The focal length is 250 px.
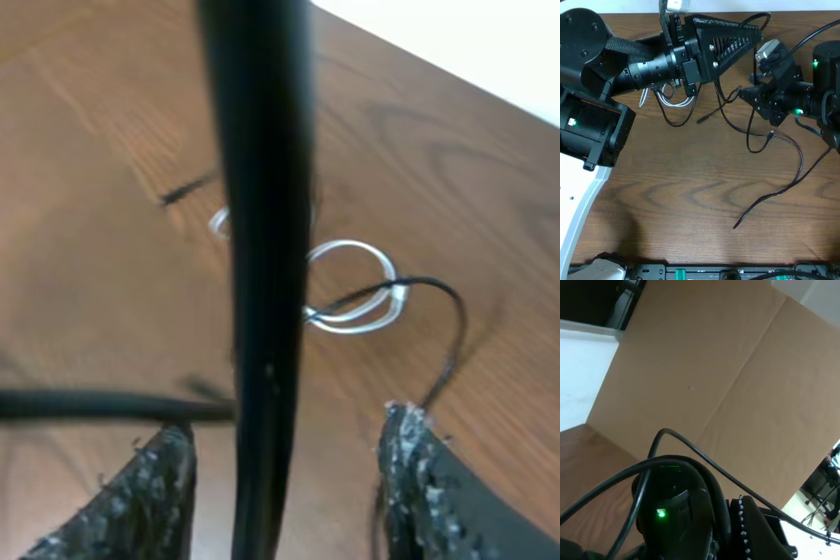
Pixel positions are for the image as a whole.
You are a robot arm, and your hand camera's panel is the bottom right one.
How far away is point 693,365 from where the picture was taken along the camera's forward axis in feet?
2.82

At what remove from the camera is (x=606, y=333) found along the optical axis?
0.85 metres

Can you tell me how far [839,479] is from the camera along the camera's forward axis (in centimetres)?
259.3

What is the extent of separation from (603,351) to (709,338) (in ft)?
1.16

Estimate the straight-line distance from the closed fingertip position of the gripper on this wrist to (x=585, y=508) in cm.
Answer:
73.8

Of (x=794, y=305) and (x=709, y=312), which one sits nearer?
(x=794, y=305)

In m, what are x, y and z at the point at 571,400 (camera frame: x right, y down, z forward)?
(-0.420, -0.065, 0.883)

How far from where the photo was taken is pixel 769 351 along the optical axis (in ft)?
2.58

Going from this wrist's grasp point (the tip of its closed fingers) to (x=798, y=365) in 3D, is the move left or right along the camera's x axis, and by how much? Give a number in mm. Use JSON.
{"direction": "right", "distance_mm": 302}

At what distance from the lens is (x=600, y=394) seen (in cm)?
99.7

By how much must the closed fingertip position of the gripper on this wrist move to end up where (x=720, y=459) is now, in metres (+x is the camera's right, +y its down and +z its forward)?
(0.067, 0.110, 0.833)

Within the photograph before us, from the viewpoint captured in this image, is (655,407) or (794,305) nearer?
(794,305)

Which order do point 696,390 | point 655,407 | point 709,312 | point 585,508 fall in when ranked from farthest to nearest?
1. point 655,407
2. point 696,390
3. point 709,312
4. point 585,508

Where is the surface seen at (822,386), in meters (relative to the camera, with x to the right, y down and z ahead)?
(0.392, -0.109, 0.769)

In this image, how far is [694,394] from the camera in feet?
2.91

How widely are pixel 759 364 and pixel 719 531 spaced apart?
77.9cm

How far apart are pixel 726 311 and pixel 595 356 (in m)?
0.44

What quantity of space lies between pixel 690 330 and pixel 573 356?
1.166ft

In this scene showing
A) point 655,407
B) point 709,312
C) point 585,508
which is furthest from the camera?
point 655,407

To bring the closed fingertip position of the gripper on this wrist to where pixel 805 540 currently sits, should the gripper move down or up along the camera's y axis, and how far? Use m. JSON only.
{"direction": "down", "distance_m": 0.106}

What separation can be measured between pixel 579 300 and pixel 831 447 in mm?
933

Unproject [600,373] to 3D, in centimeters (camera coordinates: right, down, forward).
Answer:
(-34.8, -16.4, 94.1)

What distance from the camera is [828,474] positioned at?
2981 mm

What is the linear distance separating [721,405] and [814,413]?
1.023ft

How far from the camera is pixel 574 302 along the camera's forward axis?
81.3 centimetres

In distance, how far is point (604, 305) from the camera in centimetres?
92.7

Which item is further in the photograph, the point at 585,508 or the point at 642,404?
the point at 642,404
